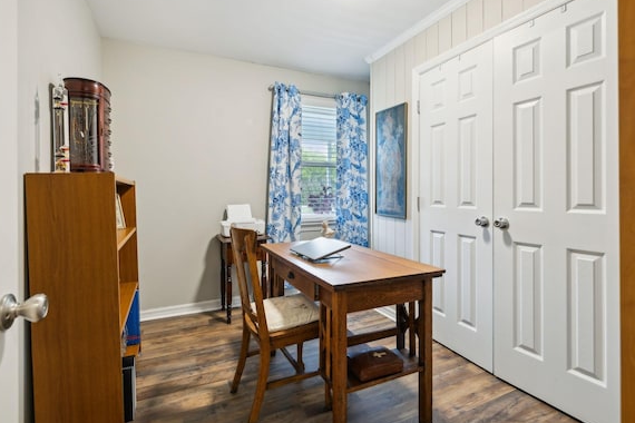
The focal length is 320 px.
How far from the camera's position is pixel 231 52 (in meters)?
3.01

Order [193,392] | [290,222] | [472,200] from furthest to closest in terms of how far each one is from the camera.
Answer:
1. [290,222]
2. [472,200]
3. [193,392]

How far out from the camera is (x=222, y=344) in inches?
97.3

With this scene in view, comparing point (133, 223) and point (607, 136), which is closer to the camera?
point (607, 136)

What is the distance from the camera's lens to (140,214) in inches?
113

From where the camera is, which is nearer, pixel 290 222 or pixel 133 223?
pixel 133 223

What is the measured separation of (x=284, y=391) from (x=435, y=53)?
2.59 metres

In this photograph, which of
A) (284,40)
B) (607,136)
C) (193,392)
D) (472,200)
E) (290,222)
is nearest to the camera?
(607,136)

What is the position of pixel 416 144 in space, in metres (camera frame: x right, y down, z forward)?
(0.81, -0.56, 2.70)

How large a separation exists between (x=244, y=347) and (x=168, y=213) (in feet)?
5.48

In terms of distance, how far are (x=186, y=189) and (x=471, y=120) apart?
2.47m

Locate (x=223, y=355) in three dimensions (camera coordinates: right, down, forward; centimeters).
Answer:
(-67, 103, 231)

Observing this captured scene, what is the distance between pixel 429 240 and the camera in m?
2.60

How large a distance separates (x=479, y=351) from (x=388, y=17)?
249cm

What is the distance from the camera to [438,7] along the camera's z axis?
2.35m

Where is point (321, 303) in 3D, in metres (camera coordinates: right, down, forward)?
(0.02, 0.42, 1.51)

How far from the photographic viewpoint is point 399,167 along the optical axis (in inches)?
114

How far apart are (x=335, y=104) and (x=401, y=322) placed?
8.42 feet

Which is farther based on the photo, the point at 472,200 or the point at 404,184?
the point at 404,184

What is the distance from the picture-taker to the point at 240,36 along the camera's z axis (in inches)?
106

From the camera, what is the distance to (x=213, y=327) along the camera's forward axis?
2.77m

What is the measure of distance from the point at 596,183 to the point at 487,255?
0.72 metres

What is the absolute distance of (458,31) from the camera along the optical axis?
2310mm
